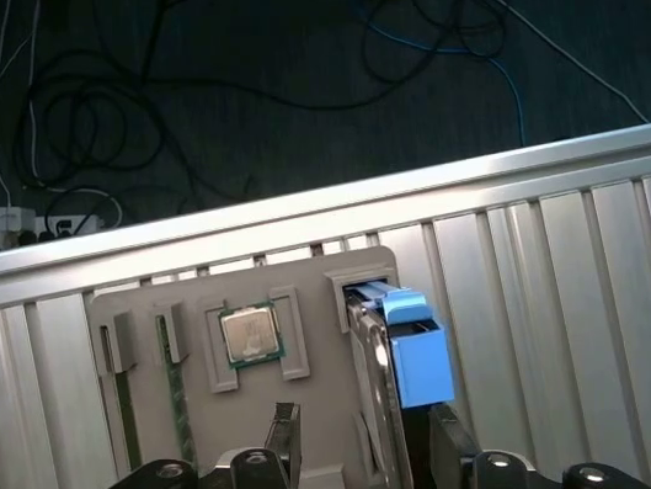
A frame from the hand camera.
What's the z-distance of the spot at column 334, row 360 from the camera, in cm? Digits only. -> 32.9
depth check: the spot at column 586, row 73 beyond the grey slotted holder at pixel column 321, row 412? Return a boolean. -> true
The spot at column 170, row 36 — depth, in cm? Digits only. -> 116.7
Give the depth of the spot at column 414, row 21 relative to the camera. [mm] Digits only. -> 1192
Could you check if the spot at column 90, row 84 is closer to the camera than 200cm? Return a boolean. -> true
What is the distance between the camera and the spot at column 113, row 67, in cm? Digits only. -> 116.4
